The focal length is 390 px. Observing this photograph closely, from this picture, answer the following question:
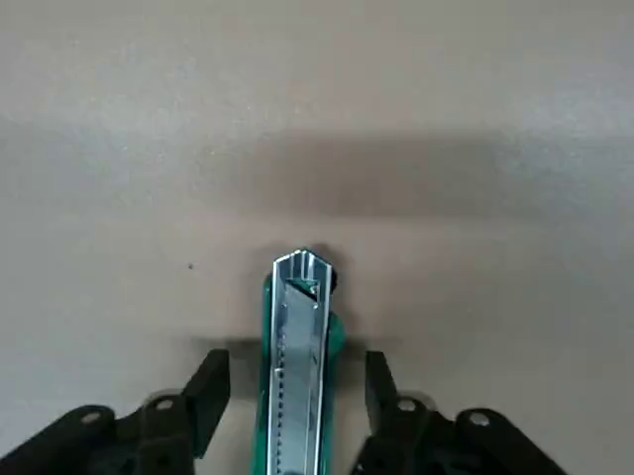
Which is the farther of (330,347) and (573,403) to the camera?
(573,403)

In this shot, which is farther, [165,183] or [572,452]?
[572,452]

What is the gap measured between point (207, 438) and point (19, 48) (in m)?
0.151

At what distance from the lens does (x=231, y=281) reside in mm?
155

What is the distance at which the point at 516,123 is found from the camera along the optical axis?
14.0 centimetres

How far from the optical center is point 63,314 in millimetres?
159

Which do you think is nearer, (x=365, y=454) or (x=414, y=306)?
(x=365, y=454)

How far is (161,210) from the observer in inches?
5.87

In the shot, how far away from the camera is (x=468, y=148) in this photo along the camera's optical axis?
0.142 m

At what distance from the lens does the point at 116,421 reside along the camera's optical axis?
10.6cm

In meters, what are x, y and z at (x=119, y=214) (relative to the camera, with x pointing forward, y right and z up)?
(0.150, -0.078, 0.011)

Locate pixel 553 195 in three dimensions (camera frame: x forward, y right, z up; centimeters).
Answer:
(14.5, 8.9, 1.8)

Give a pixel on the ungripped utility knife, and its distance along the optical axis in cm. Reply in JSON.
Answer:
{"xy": [302, 341], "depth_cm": 13.6}

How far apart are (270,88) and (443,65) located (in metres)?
0.062

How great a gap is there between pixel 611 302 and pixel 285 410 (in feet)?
0.446

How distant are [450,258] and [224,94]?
0.347 ft

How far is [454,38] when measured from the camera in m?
0.134

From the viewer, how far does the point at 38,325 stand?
0.160 metres
